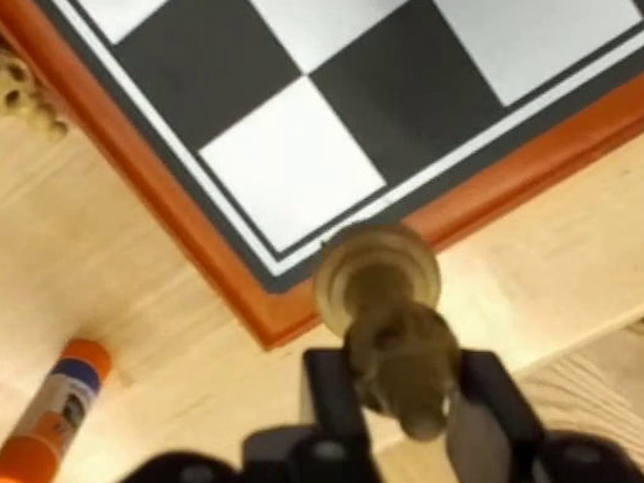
What depth does the camera see the orange glue stick @ (48,428) at? [mm] No need to be exact.
Close to 280 millimetres.

Give the depth of pixel (163,27) relative to the camera. [mm] No need to be exact.
The camera is 260 millimetres from pixel (163,27).

Need the camera-distance difference: pixel (231,403) minus pixel (393,176). [mm] No need to be exact.
Close to 61 millimetres.

Please report the distance between the lens and pixel (210,197). [mm] No need to be exact.
Somewhere near 278 millimetres.

What's the distance from my viewpoint to pixel (567,326)? [mm] No need to be exact.
The camera is 302 millimetres from pixel (567,326).

